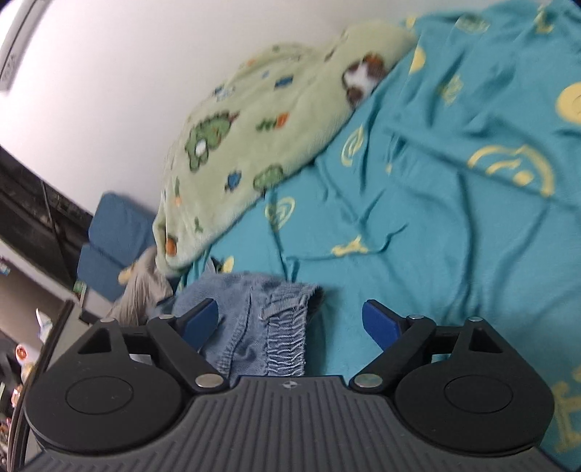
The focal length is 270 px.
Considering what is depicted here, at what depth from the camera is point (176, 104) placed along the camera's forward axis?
100.7 centimetres

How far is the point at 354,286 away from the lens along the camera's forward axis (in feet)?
0.813

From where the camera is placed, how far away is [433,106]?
0.254 metres

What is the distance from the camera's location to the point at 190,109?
1032 mm

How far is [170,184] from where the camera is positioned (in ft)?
2.443

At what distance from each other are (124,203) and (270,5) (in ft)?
3.774

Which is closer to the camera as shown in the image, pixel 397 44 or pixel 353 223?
pixel 353 223

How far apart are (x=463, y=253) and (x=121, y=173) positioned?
1397mm

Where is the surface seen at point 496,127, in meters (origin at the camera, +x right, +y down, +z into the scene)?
(0.165, -0.089, 0.159)

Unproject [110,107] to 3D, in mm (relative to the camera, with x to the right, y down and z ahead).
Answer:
(-841, -603, 945)

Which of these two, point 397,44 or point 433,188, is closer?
point 433,188

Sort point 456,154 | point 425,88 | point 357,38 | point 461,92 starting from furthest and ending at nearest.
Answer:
point 357,38 → point 425,88 → point 461,92 → point 456,154

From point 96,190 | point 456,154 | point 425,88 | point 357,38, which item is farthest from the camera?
point 96,190

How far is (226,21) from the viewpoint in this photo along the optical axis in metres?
0.852

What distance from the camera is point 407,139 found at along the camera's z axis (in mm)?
246

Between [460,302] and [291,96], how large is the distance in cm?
52.4

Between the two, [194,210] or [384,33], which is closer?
[384,33]

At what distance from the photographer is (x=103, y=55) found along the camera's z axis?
0.800 m

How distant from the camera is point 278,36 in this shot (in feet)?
3.023

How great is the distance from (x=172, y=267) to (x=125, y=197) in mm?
749

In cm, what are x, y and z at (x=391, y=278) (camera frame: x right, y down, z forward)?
(8.9, 3.6, 22.7)

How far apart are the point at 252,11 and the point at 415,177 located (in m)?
1.124

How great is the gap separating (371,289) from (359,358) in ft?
0.219
